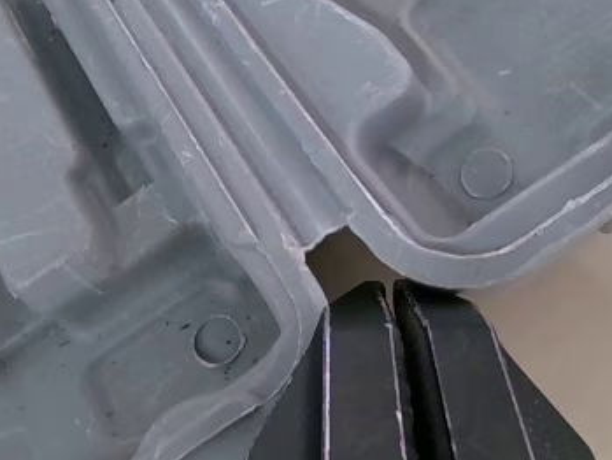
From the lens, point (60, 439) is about 108 millimeters away.
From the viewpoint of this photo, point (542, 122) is 103 millimeters away.
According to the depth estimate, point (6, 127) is 116 millimeters from the camera.
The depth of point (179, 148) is 101 millimeters.
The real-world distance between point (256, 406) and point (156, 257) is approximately 33 millimeters.
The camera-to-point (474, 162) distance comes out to 102 millimeters.
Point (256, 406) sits 85 millimeters from the camera.
